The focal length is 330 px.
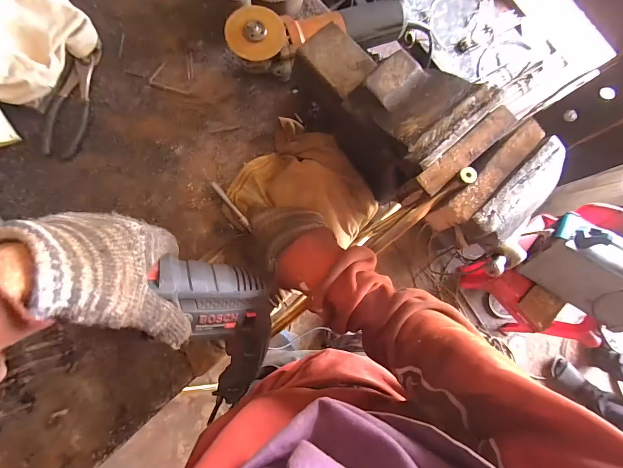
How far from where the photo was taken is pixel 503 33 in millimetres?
1080

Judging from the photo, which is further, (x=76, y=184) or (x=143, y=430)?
(x=143, y=430)

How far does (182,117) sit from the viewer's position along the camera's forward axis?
50.0 centimetres

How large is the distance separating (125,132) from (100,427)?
41.2cm

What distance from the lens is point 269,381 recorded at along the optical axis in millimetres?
452

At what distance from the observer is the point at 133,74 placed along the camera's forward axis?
49.4cm

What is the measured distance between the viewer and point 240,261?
465 mm

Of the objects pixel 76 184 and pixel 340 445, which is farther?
pixel 76 184

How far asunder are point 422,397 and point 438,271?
1.138m

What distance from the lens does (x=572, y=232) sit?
97.8 centimetres

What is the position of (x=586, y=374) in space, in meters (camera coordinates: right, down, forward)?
(1.105, 0.564, 1.310)

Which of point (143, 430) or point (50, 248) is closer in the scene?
point (50, 248)

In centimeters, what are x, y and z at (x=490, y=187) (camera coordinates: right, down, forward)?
(17.1, -4.4, 31.2)

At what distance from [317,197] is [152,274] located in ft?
0.749

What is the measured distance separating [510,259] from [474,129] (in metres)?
0.178

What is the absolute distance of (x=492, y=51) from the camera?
1050mm

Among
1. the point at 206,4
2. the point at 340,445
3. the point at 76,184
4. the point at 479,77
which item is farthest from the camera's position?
the point at 479,77

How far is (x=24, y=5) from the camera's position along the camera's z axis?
444mm

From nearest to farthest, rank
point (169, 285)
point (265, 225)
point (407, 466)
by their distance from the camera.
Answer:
point (407, 466) → point (169, 285) → point (265, 225)

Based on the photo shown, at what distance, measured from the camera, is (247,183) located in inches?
19.14

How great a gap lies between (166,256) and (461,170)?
298 millimetres

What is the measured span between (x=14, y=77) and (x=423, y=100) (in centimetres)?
50.9

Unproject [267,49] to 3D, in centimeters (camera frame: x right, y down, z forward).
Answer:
(-5.9, -25.0, 44.1)
